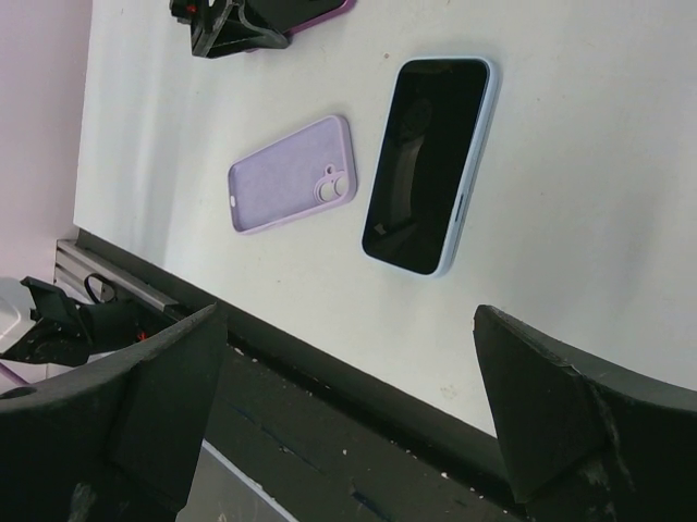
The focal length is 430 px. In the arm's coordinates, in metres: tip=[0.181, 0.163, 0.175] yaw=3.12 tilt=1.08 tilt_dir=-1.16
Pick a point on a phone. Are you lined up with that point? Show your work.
Phone: at (441, 109)
Spot straight below the gripper: (504, 297)
Gap right in the image ≈ -0.035 m
Gap up in the image ≈ 0.126 m
Image right, in the arm's axes = (cos(yaw), sin(yaw)) = (cos(3.12), sin(3.12)) = (-1.000, 0.022)
Image up, in the arm's axes = (-sin(yaw), cos(yaw)) = (-0.022, -1.000)
Move = gap right × image right + gap up × image up = -0.035 × (-1.000, 0.022) + 0.126 × (-0.022, -1.000) = (0.032, -0.127) m
Goal = tip + move = (0.181, 0.163) + (0.032, -0.127) = (0.213, 0.036) m
Distance to move = √(0.032² + (-0.127)²) = 0.131 m
Lined up (within 0.02 m)? 0.131 ≥ 0.02, so no
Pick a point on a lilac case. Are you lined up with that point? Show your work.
Lilac case: at (301, 176)
Spot straight below the gripper: (504, 297)
Gap right in the image ≈ -0.177 m
Gap up in the image ≈ 0.104 m
Image right, in the arm's axes = (cos(yaw), sin(yaw)) = (cos(3.12), sin(3.12)) = (-1.000, 0.022)
Image up, in the arm's axes = (-sin(yaw), cos(yaw)) = (-0.022, -1.000)
Move = gap right × image right + gap up × image up = -0.177 × (-1.000, 0.022) + 0.104 × (-0.022, -1.000) = (0.175, -0.108) m
Goal = tip + move = (0.181, 0.163) + (0.175, -0.108) = (0.356, 0.055) m
Distance to move = √(0.175² + (-0.108)²) = 0.206 m
Lined up (within 0.02 m)? 0.206 ≥ 0.02, so no
